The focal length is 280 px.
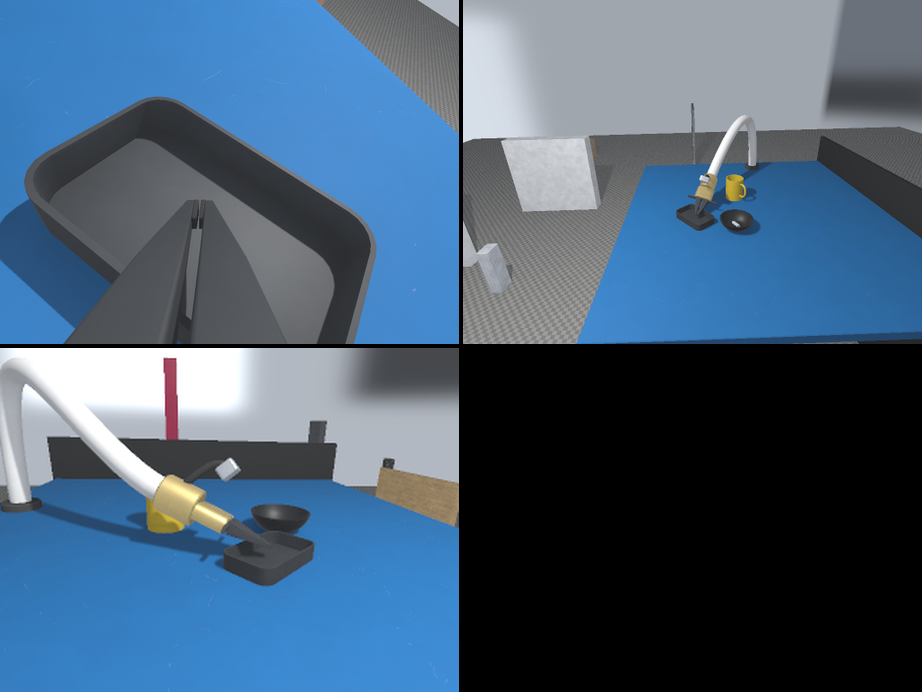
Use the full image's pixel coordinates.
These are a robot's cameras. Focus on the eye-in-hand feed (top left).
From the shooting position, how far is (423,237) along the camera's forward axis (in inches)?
7.66

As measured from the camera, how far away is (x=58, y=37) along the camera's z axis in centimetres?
24.0

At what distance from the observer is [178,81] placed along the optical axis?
241 mm

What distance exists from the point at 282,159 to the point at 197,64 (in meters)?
0.13

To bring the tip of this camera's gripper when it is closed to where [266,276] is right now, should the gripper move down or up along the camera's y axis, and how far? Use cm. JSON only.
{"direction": "down", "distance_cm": 3.9}

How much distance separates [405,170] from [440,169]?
0.137 ft

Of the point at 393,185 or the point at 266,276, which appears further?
the point at 393,185

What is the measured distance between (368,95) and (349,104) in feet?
0.14

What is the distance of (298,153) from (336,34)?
0.28 m

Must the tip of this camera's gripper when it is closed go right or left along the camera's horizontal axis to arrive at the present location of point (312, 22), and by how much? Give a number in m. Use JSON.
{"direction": "right", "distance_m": 0.138}

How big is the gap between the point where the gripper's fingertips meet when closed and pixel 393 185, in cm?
16.8

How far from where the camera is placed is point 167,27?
0.30 m

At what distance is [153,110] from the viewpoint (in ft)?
0.59

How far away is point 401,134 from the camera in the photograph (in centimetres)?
27.3

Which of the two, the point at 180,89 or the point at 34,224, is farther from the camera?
the point at 180,89

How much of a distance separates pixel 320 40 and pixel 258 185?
0.29m

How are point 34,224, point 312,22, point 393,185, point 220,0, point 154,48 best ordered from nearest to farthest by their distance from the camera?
point 34,224
point 393,185
point 154,48
point 220,0
point 312,22

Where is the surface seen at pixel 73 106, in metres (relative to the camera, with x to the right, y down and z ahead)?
(-0.109, -0.046, 0.194)

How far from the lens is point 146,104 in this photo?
0.17 metres

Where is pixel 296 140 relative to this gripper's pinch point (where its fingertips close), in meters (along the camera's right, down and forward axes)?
(0.070, -0.043, 0.091)

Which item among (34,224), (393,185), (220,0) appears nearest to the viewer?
(34,224)

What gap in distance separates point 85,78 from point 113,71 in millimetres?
24

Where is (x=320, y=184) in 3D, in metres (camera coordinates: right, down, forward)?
(0.067, 0.009, 0.204)

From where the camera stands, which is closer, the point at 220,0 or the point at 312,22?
the point at 220,0

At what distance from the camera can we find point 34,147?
0.543 feet

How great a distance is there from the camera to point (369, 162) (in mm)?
234

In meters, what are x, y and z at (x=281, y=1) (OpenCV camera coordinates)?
(0.083, -0.272, 0.440)
